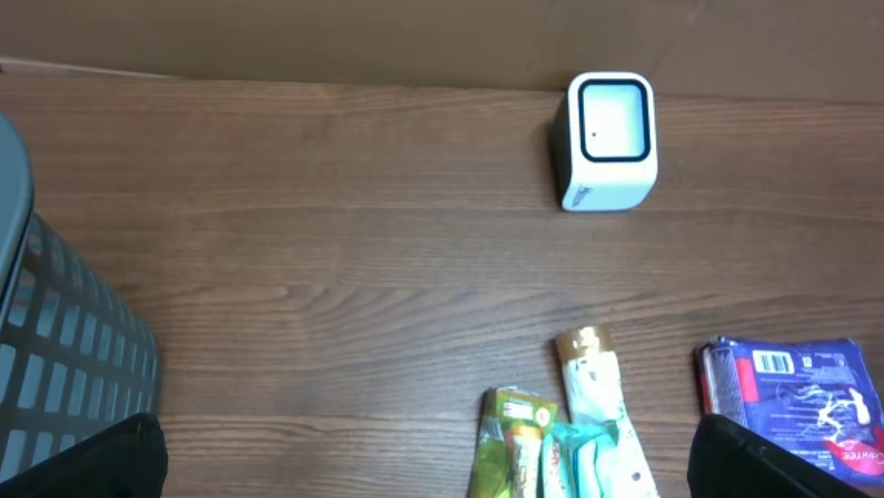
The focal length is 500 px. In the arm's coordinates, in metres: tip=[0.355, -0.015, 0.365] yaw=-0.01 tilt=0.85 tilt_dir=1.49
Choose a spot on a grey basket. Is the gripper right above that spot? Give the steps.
Grey basket: pixel (42, 361)
Spot straight below the gripper: (384, 467)
Error right in the image ≈ -0.183 m
Error up in the image ≈ 0.046 m
Image right, in the arm's axes = (cos(yaw), sin(yaw)) = (cos(-0.01), sin(-0.01)) = (1.000, -0.010)
Image up, in the arm's axes = (-sin(yaw), cos(yaw)) = (0.010, 1.000)
Move = error right × image right + error up × image up = -0.183 × (1.000, -0.010) + 0.046 × (0.010, 1.000) = (-0.183, 0.048) m
New position = tip + move = (0.355, -0.015) + (-0.183, 0.048) = (0.172, 0.033) m
Distance to move = √((-0.183)² + 0.048²) = 0.189 m
Lined up (within 0.02 m)? 0.189 ≥ 0.02, so no
